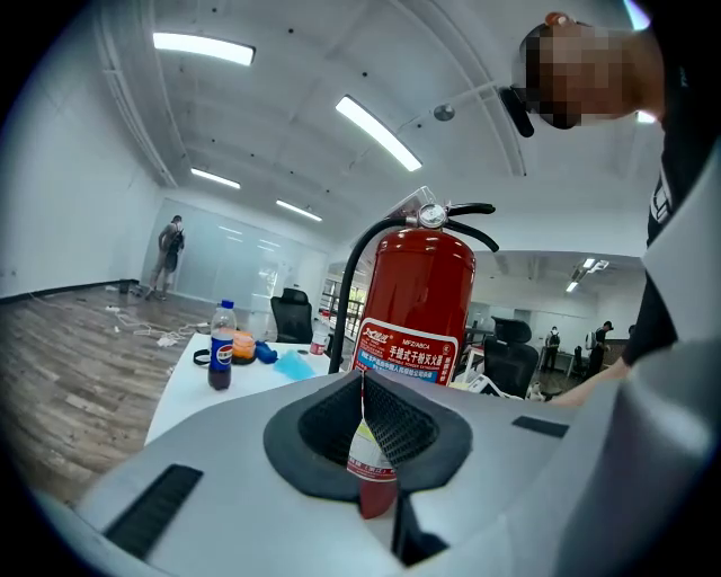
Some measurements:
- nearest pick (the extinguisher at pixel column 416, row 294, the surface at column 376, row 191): the extinguisher at pixel column 416, row 294
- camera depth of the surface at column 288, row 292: 1.83 meters
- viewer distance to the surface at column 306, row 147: 2.72 meters
